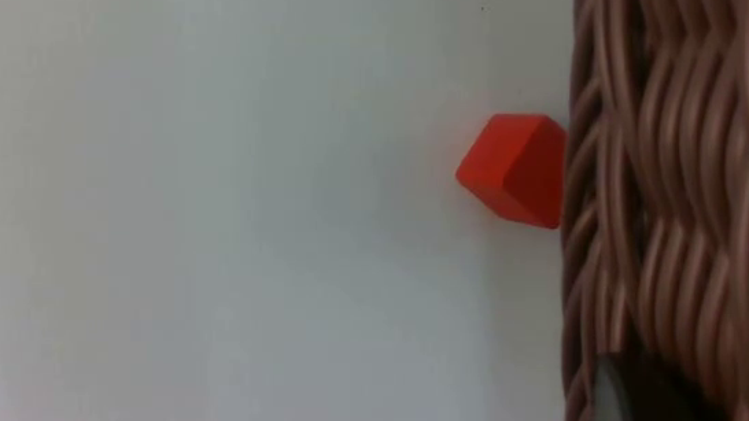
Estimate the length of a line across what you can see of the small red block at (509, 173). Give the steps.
Physical span ≈ 3.9 cm
Edges: (507, 219), (513, 114)
Apparent span = √((513 − 507)² + (219 − 114)²) = 105 px
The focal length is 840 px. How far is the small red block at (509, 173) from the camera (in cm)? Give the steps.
Depth = focal length × physical span / apparent span = 840 × 3.9 / 105 = 31.2 cm
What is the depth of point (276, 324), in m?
0.290
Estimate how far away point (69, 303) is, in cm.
26.1
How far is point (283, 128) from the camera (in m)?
0.287
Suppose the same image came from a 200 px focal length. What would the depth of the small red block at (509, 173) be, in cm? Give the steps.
Depth = focal length × physical span / apparent span = 200 × 3.9 / 105 = 7.4 cm
